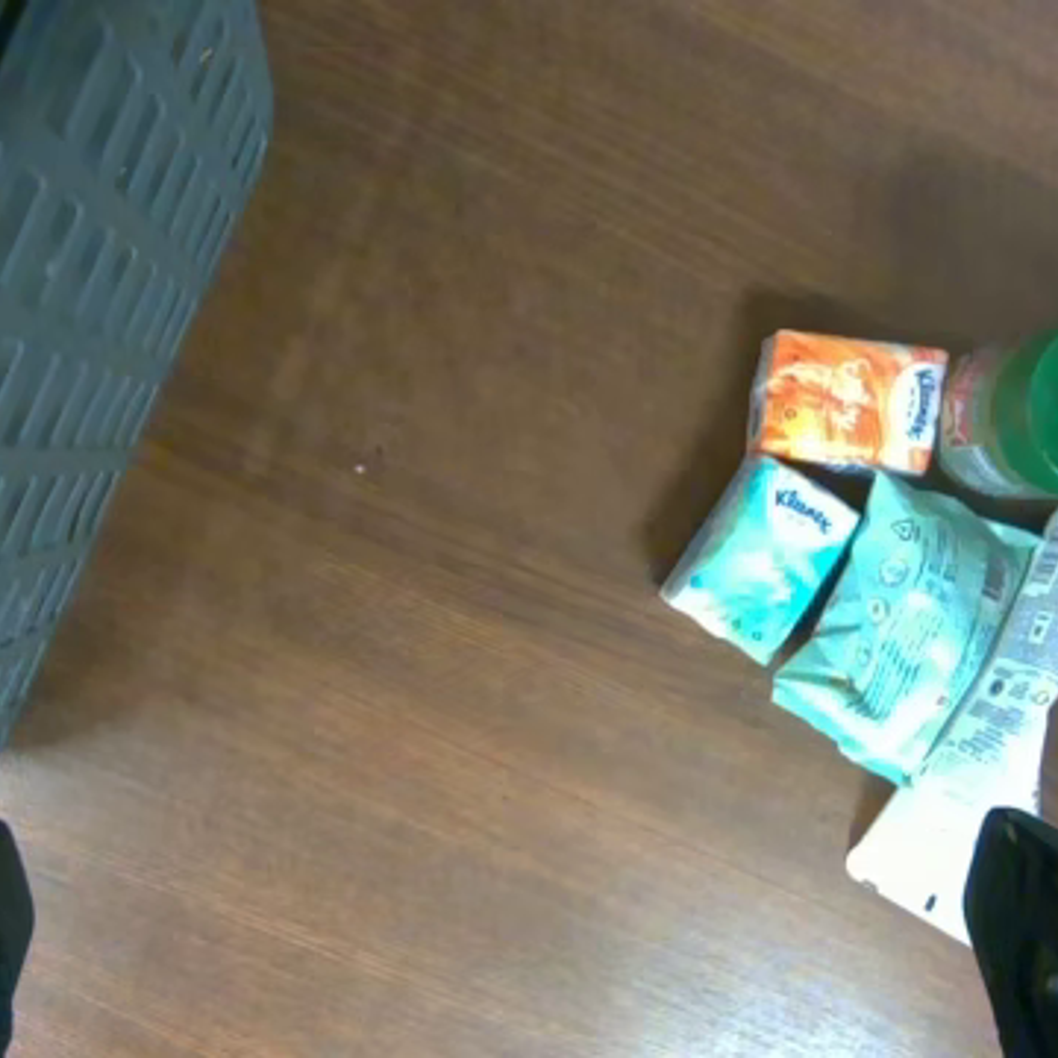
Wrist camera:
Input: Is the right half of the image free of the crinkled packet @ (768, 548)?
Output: No.
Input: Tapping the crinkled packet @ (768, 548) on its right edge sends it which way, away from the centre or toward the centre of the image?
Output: Toward the centre.
